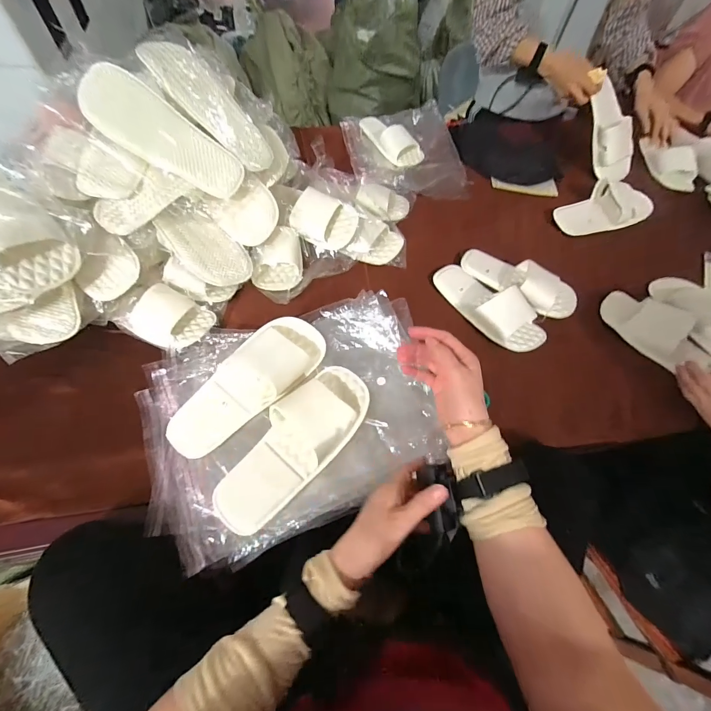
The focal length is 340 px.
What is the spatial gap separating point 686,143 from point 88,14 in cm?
211.5

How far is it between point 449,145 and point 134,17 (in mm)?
1841

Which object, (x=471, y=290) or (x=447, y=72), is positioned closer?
(x=471, y=290)

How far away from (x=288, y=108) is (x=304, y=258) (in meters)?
1.410

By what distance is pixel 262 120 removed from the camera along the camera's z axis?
680mm

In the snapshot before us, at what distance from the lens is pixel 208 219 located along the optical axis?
2.047 feet

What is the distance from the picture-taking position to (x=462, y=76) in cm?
143.5

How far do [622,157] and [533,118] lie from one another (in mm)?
271

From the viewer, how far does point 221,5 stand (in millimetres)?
1850

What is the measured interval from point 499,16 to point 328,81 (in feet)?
3.845

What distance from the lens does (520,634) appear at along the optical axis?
0.306 meters

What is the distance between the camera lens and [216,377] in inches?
21.07

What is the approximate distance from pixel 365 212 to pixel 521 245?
1.280 feet

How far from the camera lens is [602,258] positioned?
0.778m

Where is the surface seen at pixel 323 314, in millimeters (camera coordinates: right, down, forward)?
(-57, -72, 599)

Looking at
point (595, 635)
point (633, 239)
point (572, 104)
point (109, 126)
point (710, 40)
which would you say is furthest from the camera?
point (710, 40)

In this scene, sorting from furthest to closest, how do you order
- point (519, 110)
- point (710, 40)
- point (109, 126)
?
1. point (710, 40)
2. point (519, 110)
3. point (109, 126)

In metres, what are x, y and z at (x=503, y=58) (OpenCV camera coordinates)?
(0.386, -0.774, 0.887)

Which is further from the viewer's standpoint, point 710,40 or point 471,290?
point 710,40

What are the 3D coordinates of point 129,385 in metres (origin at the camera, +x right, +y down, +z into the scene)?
(-0.432, 0.058, 0.651)

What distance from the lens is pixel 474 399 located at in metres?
0.376

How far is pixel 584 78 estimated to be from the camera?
33.73 inches

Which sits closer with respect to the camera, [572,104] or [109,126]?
[109,126]
